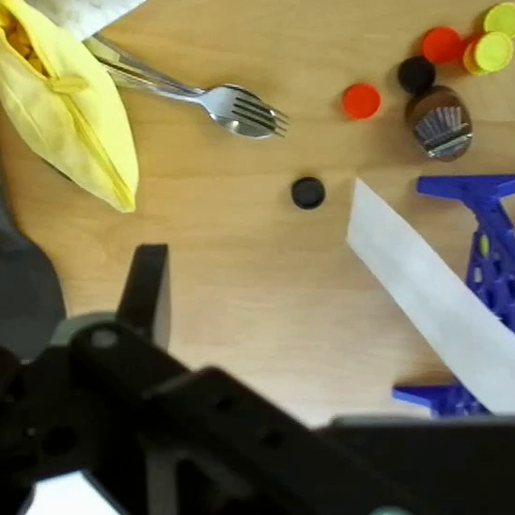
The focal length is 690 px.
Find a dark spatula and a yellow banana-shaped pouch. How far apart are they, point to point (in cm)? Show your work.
Dark spatula: pixel (18, 293), depth ≈ 68.1 cm
Yellow banana-shaped pouch: pixel (70, 106), depth ≈ 55.1 cm
Difference across the image ≈ 18.9 cm
Depth difference = 68.1 − 55.1 = 13.0 cm
Straight-line distance = √(difference across the image² + depth difference²) = √(18.9² + 13.0²) = 22.9 cm
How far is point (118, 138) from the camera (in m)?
0.576
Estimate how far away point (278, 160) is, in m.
0.646
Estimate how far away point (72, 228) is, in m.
0.674
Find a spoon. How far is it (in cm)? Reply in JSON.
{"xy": [243, 127], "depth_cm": 60.5}
